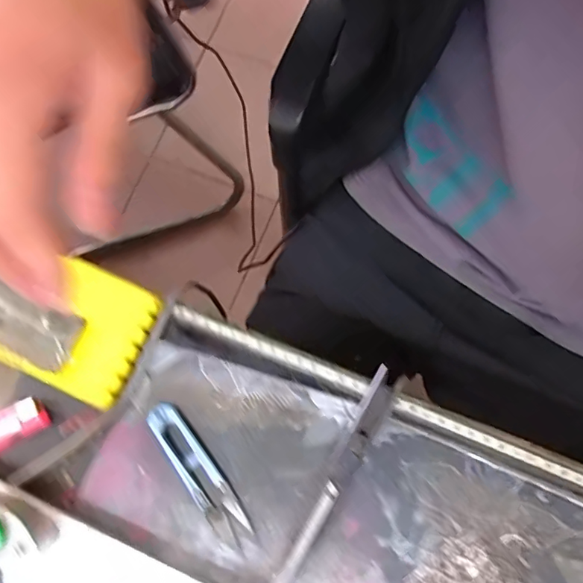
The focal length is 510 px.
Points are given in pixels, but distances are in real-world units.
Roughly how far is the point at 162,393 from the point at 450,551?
0.21 m

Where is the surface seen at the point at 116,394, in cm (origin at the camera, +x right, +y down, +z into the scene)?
(-11.6, 6.8, 33.8)

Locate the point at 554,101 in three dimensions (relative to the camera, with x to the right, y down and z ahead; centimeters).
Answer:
(15.6, -11.3, 29.8)

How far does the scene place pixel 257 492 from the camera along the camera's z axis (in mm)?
327

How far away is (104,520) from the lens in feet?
1.07

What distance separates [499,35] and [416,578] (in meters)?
0.33

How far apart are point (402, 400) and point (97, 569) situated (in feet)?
0.70

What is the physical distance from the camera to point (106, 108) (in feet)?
0.62

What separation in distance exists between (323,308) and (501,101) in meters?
0.23

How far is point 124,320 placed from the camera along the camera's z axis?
1.117 ft

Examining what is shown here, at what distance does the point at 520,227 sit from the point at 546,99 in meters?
0.11

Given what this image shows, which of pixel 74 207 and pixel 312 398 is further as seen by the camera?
pixel 312 398

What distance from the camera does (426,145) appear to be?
0.42 meters

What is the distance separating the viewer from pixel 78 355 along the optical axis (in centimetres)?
33.7

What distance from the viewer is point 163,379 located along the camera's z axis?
34.7 cm

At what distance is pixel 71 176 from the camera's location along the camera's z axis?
0.19 meters

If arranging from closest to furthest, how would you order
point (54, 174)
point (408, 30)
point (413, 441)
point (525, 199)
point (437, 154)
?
point (54, 174)
point (408, 30)
point (413, 441)
point (525, 199)
point (437, 154)

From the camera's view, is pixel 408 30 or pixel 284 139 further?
pixel 284 139

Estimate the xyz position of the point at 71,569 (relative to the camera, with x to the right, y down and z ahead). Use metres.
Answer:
(-0.132, 0.168, 0.307)

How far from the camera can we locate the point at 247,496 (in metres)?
0.33

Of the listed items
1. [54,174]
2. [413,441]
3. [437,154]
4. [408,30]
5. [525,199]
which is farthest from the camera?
[437,154]

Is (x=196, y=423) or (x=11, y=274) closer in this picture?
(x=11, y=274)

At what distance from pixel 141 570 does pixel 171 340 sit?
141mm
